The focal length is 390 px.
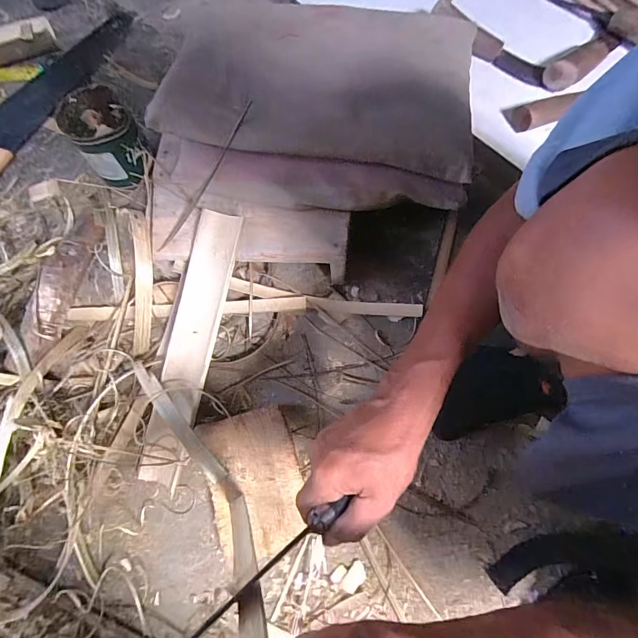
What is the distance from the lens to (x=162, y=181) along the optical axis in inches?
21.07

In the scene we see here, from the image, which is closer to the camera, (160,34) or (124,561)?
(124,561)

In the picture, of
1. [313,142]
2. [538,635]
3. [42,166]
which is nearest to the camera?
[538,635]

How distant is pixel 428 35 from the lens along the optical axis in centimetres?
55.2

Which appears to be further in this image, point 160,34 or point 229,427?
point 160,34

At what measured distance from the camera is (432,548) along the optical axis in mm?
478

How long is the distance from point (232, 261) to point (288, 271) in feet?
0.343

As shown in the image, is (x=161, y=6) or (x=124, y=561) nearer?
(x=124, y=561)

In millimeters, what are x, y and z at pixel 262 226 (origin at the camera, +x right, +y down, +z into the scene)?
(-75, -123, 514)

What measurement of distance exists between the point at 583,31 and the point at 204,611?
1.008 m

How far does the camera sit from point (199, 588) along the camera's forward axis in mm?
466

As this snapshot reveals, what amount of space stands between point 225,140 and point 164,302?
24.8 cm

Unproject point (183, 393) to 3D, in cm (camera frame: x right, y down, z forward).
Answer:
(-16.7, 9.2, 47.9)

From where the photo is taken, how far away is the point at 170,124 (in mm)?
462

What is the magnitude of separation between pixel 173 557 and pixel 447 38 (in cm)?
79.8

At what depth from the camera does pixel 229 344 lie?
0.560 meters

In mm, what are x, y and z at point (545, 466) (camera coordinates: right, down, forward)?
(291, 189, 498)

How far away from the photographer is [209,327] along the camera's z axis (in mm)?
510

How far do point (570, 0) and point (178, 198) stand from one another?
2.395 ft

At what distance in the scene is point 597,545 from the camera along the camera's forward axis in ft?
1.505

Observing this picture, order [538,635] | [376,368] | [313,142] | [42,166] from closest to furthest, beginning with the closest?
[538,635], [313,142], [376,368], [42,166]

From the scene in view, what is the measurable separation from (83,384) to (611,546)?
27.59 inches

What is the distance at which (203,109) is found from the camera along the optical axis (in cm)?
46.1
